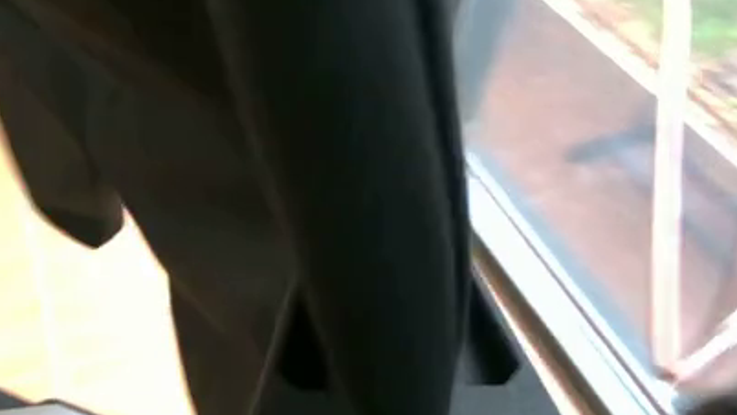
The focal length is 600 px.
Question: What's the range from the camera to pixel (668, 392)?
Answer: Looks like 117cm.

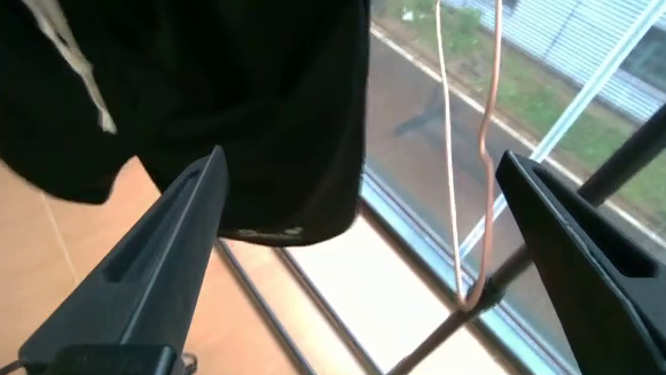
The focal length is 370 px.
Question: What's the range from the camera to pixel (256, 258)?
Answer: Looks like 127cm.

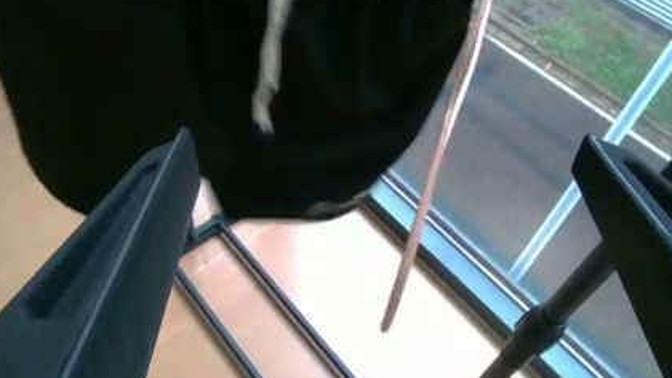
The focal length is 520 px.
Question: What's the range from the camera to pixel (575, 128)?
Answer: Looks like 100cm.

